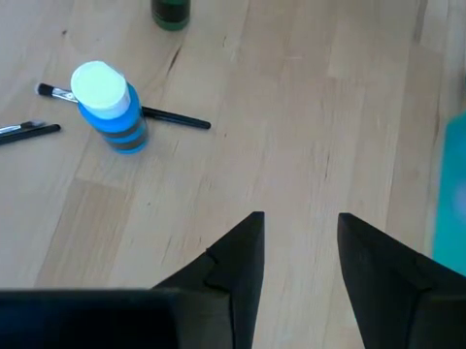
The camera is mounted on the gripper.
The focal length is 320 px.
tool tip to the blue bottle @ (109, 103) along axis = 7.5 cm
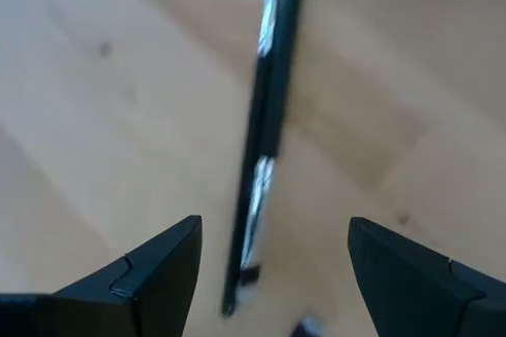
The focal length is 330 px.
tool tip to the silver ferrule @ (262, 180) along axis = 2.7 cm
